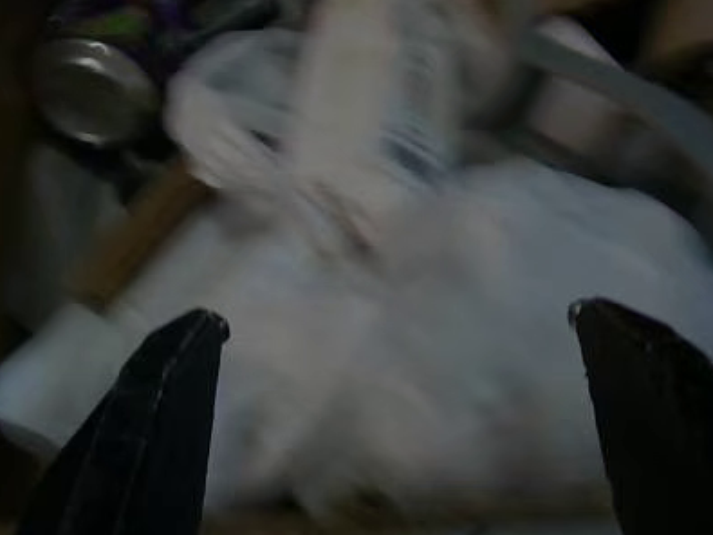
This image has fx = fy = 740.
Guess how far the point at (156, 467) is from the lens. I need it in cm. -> 7.8cm
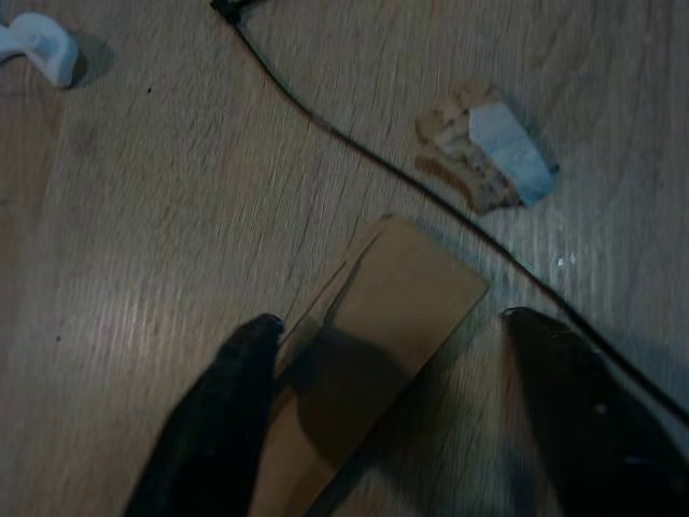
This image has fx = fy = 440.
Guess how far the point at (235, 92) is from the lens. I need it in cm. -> 13.4cm
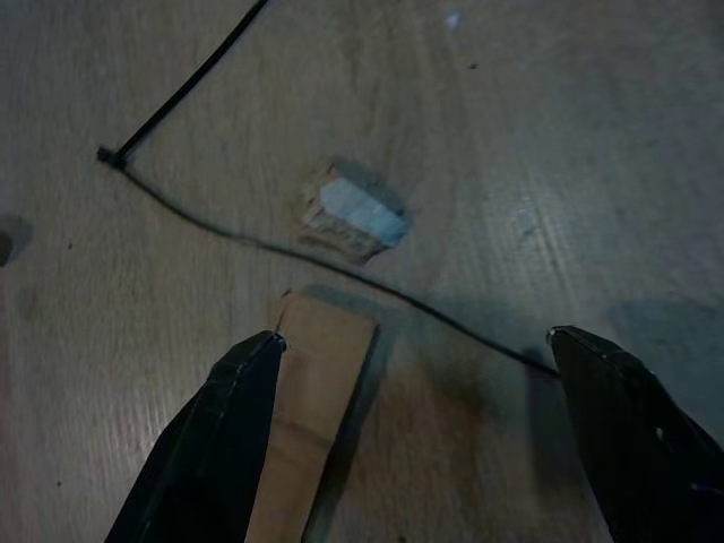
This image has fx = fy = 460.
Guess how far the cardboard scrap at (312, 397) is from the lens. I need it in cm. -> 13.8cm
